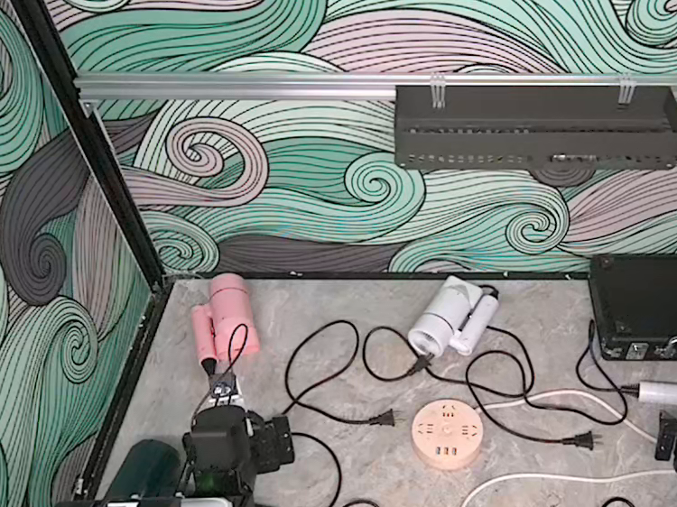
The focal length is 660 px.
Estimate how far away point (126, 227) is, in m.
1.150
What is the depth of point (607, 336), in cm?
108.9
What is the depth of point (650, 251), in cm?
124.3
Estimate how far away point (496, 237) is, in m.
1.217
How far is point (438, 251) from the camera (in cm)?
122.9
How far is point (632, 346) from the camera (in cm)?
106.4
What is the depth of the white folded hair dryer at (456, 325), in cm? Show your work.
Real size ≈ 12.2 cm
Opposite edges: (424, 309), (488, 341)
Size in pixels = √((488 - 424)² + (341 - 309)²) = 72 px
Distance = focal length × real size / size in pixels = 660 × 12.2 / 72 = 111.8 cm
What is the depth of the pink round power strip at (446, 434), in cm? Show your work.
Real size ≈ 10.9 cm
Opposite edges: (421, 459), (471, 409)
Size in pixels = √((471 - 421)² + (459 - 409)²) = 71 px
Distance = focal length × real size / size in pixels = 660 × 10.9 / 71 = 101.3 cm
